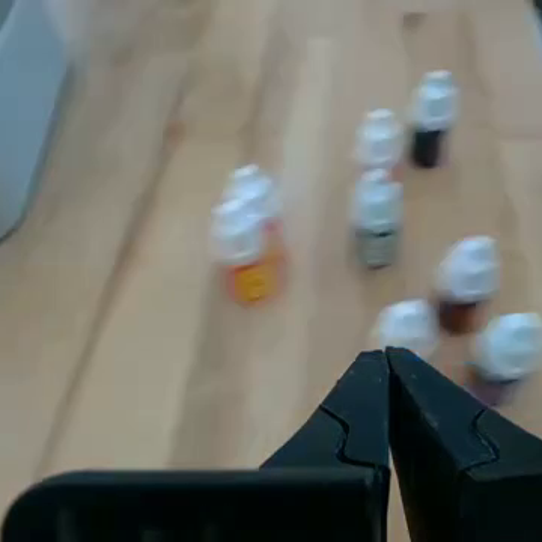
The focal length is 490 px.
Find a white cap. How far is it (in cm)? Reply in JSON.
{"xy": [509, 344], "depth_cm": 15.7}
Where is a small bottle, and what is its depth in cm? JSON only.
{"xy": [437, 97], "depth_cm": 22.8}
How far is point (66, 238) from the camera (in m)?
0.24
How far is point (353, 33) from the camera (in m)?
0.34
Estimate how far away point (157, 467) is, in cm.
17.7
